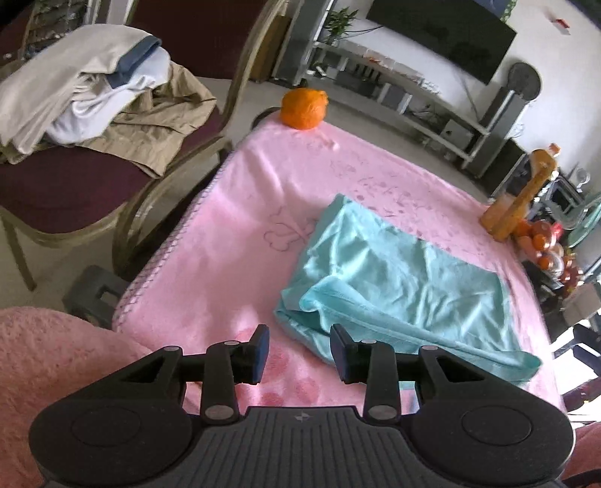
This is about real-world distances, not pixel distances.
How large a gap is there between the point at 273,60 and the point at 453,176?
1754 mm

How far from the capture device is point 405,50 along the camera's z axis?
66.43 inches

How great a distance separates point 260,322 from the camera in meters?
0.241

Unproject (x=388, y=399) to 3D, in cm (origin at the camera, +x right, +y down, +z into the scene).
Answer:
(2.2, 3.5, 6.4)

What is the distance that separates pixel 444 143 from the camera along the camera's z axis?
6.495 ft

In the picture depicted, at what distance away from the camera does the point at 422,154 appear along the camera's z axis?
2029mm

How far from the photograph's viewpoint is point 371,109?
2075mm

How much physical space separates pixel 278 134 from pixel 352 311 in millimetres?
392

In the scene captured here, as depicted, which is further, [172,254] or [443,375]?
[172,254]

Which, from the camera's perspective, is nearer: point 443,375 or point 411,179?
point 443,375

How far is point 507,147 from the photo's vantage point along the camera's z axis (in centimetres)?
179.7

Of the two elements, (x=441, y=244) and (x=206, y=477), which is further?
(x=441, y=244)

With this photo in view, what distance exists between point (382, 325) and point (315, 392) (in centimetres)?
9.9

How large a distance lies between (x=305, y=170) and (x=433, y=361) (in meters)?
0.405

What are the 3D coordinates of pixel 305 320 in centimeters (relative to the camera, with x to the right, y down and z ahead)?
(0.2, 4.9, 24.4)

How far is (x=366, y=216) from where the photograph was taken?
0.378 m

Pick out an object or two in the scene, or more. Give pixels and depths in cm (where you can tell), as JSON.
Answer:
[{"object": "pink blanket", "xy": [240, 233], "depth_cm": 30.5}, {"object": "maroon chair", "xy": [68, 180]}, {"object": "teal garment", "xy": [398, 278], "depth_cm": 32.6}, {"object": "orange fruit", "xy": [304, 109], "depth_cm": 49.6}]

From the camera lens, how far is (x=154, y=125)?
28.9 cm
